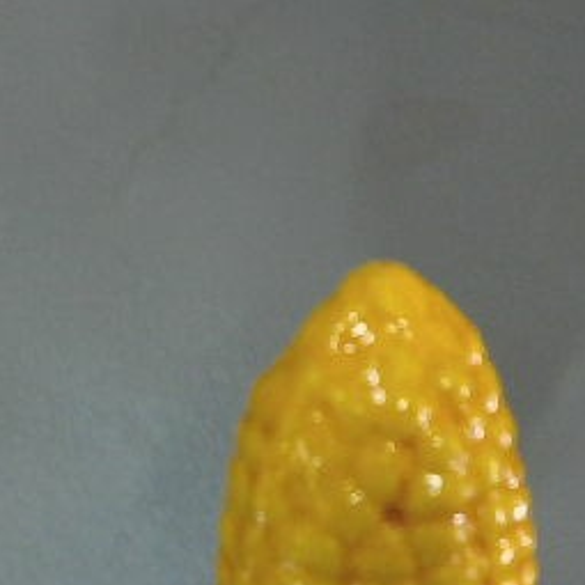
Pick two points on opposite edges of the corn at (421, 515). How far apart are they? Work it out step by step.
Physical size ~ 4.4 cm
Edges: (221, 515), (531, 515)
Size in the image = 531 - 221 = 310 px
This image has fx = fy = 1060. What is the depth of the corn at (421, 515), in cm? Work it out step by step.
Depth = focal length * physical size / size in the image = 1060 * 4.4 / 310 = 15.0 cm
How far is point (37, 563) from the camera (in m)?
0.245
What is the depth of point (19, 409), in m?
0.234
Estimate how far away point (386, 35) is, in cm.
20.3
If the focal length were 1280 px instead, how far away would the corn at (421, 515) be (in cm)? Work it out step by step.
Depth = focal length * physical size / size in the image = 1280 * 4.4 / 310 = 18.2 cm
